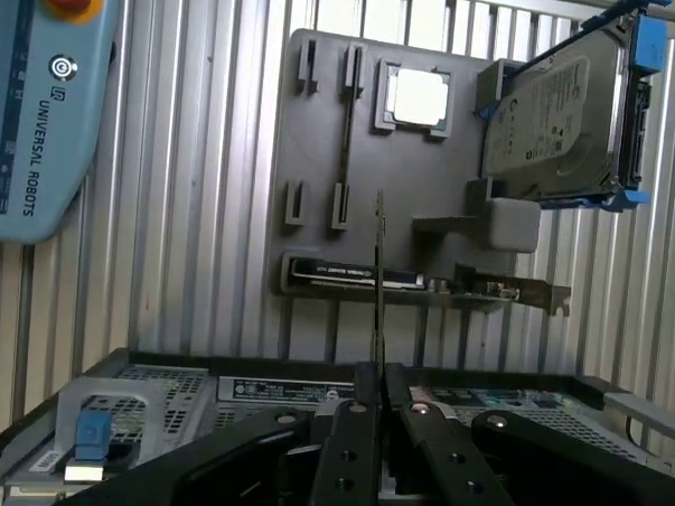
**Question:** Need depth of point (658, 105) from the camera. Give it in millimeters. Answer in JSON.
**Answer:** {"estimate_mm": 419}

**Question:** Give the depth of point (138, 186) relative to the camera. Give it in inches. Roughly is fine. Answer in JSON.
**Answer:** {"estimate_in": 14}

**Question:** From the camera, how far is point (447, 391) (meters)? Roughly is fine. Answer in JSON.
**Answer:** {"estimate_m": 0.36}

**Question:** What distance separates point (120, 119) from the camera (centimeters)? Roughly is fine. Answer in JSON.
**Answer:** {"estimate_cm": 34}

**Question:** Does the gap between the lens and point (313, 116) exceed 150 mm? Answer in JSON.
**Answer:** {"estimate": true}

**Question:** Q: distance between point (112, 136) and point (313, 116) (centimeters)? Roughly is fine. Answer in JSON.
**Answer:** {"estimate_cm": 16}

